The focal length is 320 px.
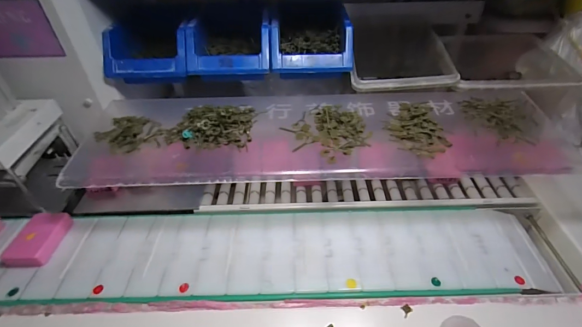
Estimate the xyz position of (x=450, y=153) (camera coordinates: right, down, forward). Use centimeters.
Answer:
(24.3, -1.4, 47.7)

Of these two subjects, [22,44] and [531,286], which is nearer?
[531,286]

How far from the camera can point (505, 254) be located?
1.249 ft

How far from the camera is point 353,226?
0.419 m

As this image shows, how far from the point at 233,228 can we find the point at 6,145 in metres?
0.294

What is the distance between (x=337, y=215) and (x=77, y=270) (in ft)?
1.064

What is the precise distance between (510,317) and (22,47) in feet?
2.331

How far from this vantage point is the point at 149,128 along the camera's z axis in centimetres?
43.0

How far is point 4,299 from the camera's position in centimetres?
36.9

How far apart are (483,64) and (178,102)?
2.010 feet

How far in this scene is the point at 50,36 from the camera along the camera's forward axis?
1.479 ft

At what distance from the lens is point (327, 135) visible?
0.399 m

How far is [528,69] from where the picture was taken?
57.4 centimetres

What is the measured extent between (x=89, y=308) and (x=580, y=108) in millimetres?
733

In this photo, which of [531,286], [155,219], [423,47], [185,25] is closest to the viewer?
[531,286]

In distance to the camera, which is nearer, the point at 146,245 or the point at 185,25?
the point at 146,245

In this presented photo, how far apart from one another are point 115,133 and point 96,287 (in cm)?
18.6

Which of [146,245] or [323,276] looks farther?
[146,245]

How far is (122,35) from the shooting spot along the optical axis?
20.87 inches

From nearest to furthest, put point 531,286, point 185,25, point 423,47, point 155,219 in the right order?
point 531,286 → point 155,219 → point 185,25 → point 423,47

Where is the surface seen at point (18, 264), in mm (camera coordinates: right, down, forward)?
(-320, 119, 388)

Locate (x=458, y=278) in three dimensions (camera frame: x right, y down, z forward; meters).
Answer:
(0.194, 0.132, 0.362)

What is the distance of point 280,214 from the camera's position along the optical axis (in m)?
0.445
